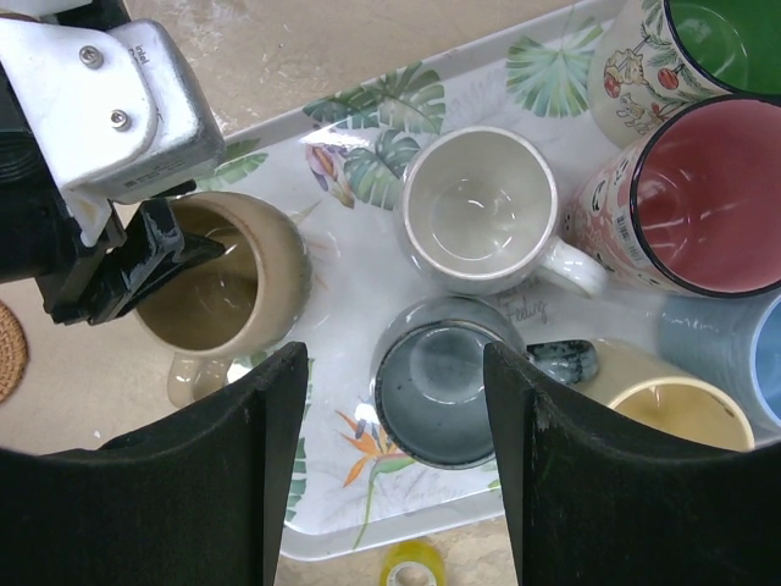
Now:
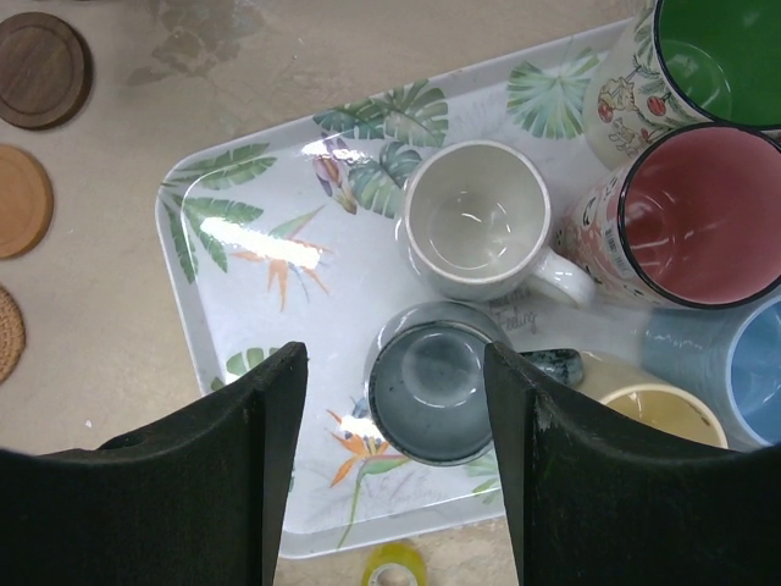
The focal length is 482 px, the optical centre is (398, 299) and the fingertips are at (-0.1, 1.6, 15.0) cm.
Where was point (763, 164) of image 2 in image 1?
out of view
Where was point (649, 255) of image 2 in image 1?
[663, 236]
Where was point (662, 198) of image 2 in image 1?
[676, 175]
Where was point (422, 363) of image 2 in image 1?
[430, 359]
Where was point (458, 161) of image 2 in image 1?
[457, 149]
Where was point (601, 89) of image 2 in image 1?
[606, 62]
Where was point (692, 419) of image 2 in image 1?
[714, 410]
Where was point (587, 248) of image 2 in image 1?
[598, 235]
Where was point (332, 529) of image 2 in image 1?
[347, 529]
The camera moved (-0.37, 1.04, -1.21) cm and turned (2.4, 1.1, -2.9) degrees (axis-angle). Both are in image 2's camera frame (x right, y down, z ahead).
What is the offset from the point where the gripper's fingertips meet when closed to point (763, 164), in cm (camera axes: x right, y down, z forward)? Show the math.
In image 1: out of view, so can't triangulate
Depth by eye ~ 22.5 cm
Right of the camera ~ 17.3 cm
Down from the camera ~ -6.4 cm
Offset = (right, down, depth) - fingertips = (17.3, -6.4, 22.5) - (-0.1, 1.6, 15.0) = (17.4, -8.0, 7.5) cm
Between the fingers? no
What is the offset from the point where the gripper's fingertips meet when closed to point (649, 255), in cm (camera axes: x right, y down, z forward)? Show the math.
In image 1: (663, 236)
Lens distortion: small
With the camera's turn undone = (663, 236) rotated by (-2.4, -1.1, 2.9) degrees = (652, 270)
Shift in y = 270 - 255 = 15 px
Pixels from centre = 270 - 299 = -29 px
Depth = (focal length * move down - pixels from centre * move ahead) / shift = (482 * 1.04 - (-29) * (-1.21)) / 15 = (501.28 - 35.09) / 15 = 466.19 / 15 = 31.1 cm
Right of the camera ~ 16.4 cm
Down from the camera ~ -2.8 cm
Offset = (right, down, depth) - fingertips = (16.4, -2.8, 31.1) - (-0.1, 1.6, 15.0) = (16.5, -4.4, 16.1) cm
Between the fingers? no
